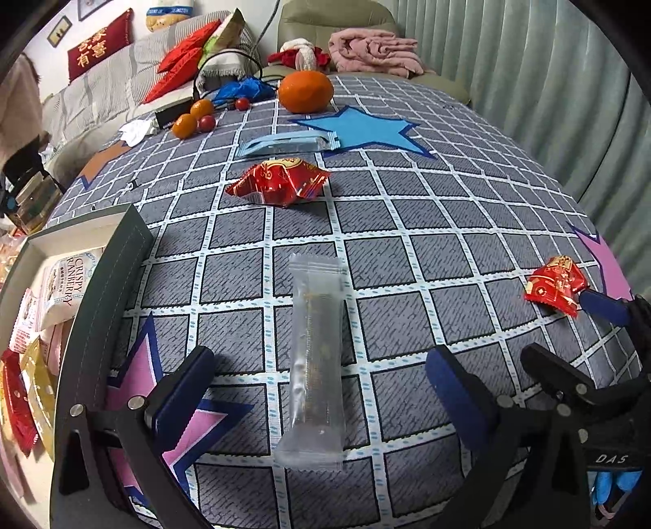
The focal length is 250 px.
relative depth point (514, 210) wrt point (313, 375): 7.5 centimetres
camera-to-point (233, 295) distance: 12.8 centimetres
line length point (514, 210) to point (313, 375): 22.5 centimetres
